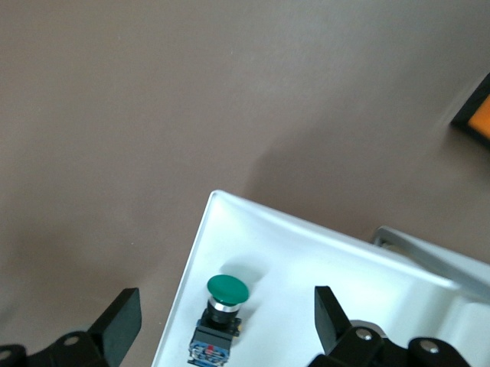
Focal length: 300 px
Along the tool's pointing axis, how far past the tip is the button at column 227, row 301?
7.5 centimetres ahead.
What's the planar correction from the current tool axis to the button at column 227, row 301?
The gripper should go 0.5 centimetres left and 4.6 centimetres down.
